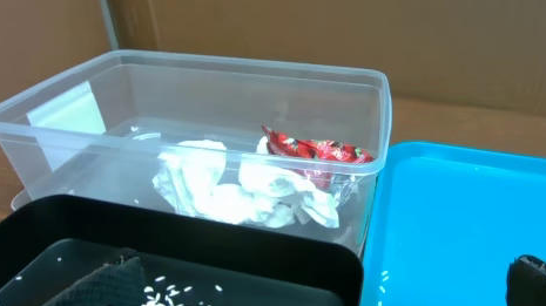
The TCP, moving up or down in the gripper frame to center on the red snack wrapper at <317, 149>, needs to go 9 centimetres down.
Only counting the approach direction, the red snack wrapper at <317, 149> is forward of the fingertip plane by 23 centimetres.
